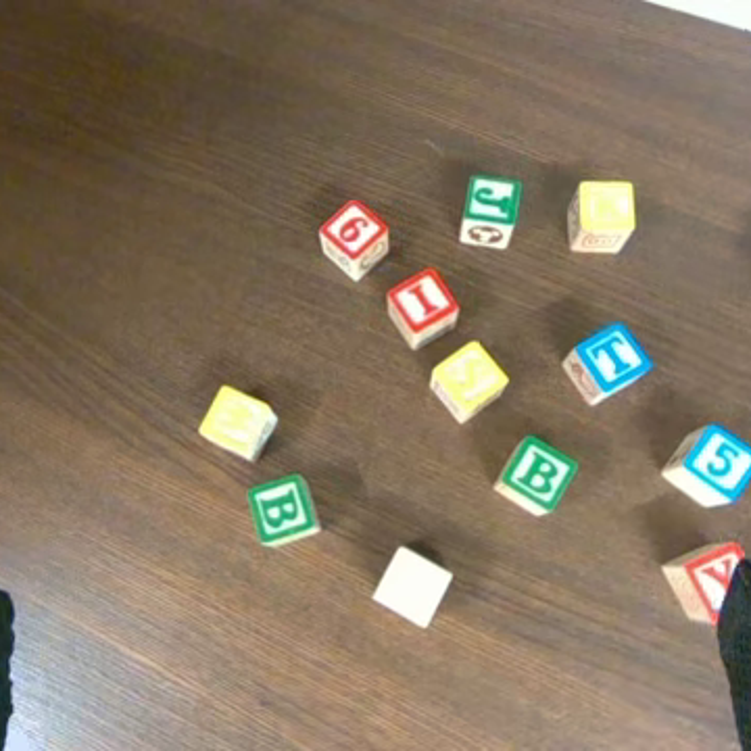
To pass between the red-edged block seen at (420, 301) and the green-lettered block seen at (282, 499) without going around either, which side of the green-lettered block seen at (282, 499) should the fingers skim past, right or left?
Right

If a tool sweeps the green-lettered block seen at (282, 499) leftward in the camera image, does the green-lettered block seen at (282, 499) get closer to the red-edged block seen at (420, 301)?
No

